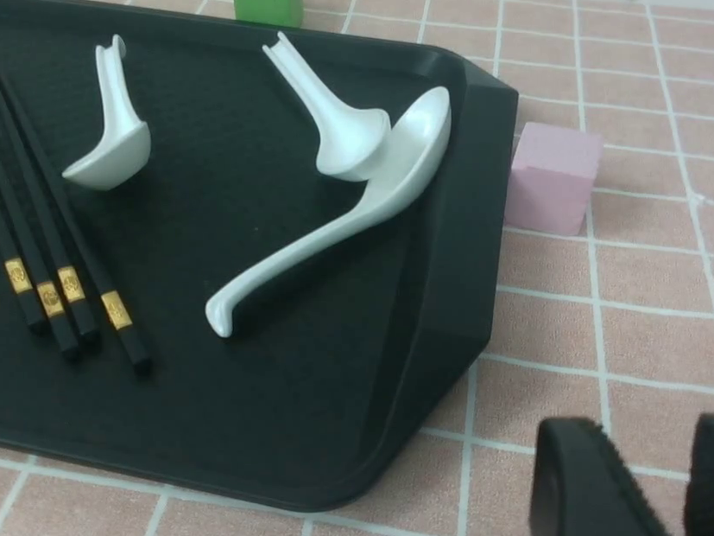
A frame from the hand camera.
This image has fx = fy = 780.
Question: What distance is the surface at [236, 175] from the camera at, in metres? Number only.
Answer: 0.378

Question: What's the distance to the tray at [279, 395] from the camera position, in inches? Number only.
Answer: 11.2

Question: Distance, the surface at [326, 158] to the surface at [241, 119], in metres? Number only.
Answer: 0.064

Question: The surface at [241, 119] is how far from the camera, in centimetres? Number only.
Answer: 41.4

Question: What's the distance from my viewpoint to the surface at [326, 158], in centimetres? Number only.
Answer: 37.8

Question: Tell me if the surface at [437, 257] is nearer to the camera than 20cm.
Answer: no

